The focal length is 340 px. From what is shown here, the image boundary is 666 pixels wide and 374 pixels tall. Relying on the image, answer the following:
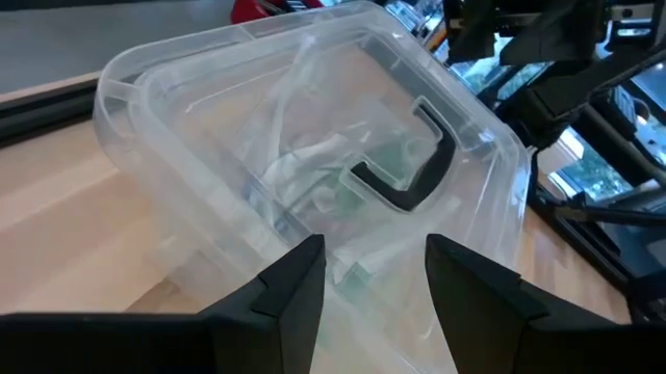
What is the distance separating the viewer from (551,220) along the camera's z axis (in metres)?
0.63

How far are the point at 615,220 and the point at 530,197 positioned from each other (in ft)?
0.45

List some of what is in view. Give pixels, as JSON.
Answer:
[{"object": "curved black handle", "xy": [429, 179]}]

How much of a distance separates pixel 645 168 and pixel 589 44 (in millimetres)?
805

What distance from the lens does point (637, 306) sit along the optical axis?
0.63 m

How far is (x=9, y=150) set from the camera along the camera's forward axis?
240 millimetres

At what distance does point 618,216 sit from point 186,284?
0.68 metres

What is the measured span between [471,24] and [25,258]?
39.4 cm

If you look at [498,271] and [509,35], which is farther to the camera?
[509,35]

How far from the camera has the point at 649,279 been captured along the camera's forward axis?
60.2 cm

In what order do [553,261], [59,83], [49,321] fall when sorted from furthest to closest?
[553,261] → [59,83] → [49,321]

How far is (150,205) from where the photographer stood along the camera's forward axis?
271 millimetres

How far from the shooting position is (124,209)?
259mm

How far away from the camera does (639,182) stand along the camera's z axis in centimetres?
84.9

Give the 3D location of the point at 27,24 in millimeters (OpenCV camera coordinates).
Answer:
(-1104, -595, 1196)

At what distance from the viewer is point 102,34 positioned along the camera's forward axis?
4.425ft

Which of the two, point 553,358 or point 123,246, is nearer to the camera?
point 553,358

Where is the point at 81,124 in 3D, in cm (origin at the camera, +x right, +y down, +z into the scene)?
(-21.2, -5.5, 27.8)
